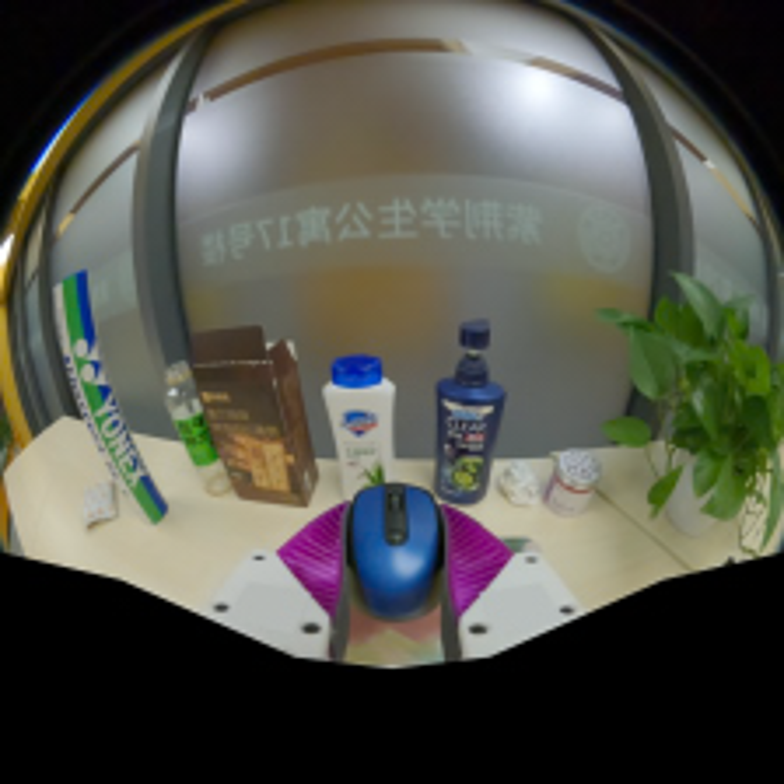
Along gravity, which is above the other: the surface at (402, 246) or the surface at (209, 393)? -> the surface at (402, 246)
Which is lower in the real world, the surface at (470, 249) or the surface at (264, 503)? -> the surface at (264, 503)
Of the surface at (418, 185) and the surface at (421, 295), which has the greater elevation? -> the surface at (418, 185)
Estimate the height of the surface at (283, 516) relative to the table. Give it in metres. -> 0.000 m
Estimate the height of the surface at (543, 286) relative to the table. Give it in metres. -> 0.267 m
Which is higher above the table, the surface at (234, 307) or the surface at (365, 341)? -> the surface at (234, 307)
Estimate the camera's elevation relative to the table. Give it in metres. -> 0.324 m
